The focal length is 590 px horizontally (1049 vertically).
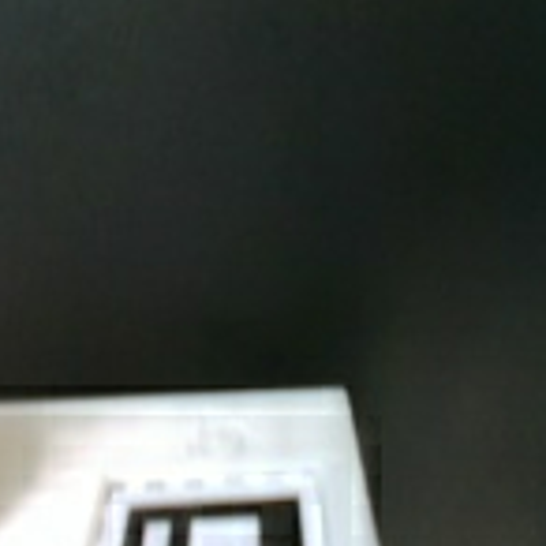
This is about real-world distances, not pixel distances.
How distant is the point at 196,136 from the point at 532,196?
5.6cm

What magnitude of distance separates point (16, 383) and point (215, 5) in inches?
1.87

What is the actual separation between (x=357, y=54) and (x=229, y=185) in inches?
0.91

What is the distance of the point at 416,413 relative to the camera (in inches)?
4.04

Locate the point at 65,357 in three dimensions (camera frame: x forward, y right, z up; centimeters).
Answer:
(9.7, -3.4, -0.8)

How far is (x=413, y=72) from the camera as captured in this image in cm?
9.5

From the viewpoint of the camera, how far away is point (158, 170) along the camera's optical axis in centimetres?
9.4

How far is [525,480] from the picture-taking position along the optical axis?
10.6cm

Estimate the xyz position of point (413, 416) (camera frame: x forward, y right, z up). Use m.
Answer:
(0.103, 0.024, -0.014)

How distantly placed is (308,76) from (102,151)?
0.108 feet

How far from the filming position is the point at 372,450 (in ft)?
0.34

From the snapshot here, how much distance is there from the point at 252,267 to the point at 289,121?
0.01m

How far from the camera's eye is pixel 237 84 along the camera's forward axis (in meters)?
0.09

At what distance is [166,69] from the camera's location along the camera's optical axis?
0.302 ft

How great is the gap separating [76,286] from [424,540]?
0.214 ft

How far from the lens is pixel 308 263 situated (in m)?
0.10

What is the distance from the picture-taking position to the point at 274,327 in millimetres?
99

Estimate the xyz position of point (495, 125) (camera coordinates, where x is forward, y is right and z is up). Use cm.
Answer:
(9.7, 3.6, 1.3)
